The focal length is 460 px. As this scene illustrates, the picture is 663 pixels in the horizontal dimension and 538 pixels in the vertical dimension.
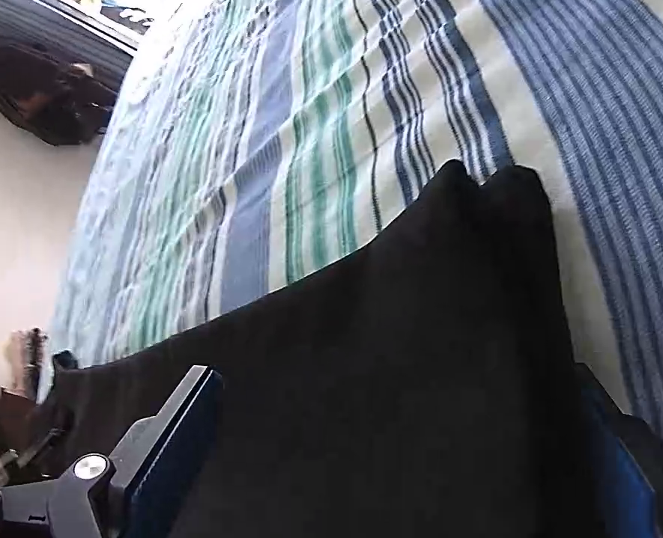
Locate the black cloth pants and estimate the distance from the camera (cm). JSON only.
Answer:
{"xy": [416, 367], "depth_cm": 12.7}

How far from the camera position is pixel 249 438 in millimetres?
177

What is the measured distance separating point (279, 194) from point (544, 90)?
6.56 inches

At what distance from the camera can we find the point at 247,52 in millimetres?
490

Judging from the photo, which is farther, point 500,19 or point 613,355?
point 500,19

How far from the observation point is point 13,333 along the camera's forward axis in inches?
71.38

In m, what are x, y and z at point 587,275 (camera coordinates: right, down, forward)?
(0.066, 0.002, 0.107)

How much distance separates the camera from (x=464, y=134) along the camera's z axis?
0.162 metres

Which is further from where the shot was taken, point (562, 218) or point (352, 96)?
point (352, 96)

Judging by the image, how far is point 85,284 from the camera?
748 millimetres

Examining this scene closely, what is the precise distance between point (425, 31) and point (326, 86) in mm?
86

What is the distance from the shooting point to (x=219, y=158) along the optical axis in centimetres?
40.6

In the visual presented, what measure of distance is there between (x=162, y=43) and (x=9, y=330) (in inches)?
67.41

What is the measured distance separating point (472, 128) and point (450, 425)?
0.348ft

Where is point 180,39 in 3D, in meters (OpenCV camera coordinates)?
(-0.361, -0.520, 0.930)

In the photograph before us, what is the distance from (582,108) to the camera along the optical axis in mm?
122

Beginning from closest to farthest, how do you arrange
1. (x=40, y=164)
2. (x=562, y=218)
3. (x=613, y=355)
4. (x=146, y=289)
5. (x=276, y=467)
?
(x=613, y=355) < (x=562, y=218) < (x=276, y=467) < (x=146, y=289) < (x=40, y=164)

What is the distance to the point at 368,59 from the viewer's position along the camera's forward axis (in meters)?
0.248
